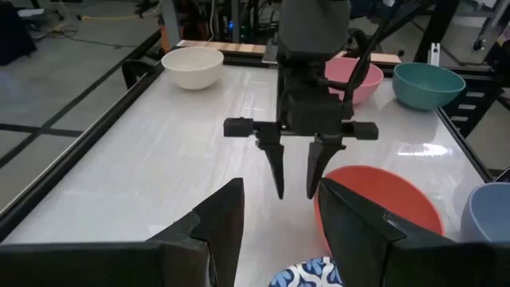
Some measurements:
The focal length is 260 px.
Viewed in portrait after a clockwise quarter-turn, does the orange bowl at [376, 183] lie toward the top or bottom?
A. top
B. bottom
B

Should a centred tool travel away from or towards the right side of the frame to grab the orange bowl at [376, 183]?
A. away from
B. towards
B

